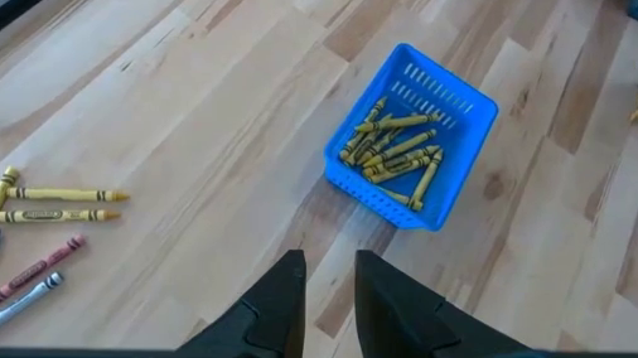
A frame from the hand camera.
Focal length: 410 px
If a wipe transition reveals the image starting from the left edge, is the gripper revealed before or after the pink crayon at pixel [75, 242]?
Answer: after
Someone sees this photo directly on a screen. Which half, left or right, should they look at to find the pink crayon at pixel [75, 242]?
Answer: left
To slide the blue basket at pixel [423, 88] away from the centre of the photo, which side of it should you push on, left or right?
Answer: left
